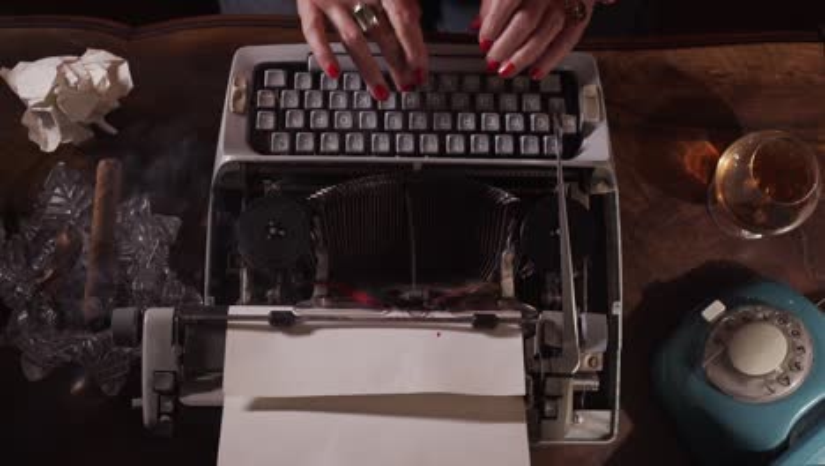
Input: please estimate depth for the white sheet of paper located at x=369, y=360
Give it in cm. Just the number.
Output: 92.7
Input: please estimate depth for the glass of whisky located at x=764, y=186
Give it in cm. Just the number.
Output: 108.7
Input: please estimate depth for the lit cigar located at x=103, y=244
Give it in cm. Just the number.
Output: 106.4
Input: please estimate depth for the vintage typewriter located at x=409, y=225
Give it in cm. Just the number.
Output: 101.7
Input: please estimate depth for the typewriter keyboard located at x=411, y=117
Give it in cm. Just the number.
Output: 104.5
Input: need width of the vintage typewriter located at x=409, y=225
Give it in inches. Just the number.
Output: 14.7
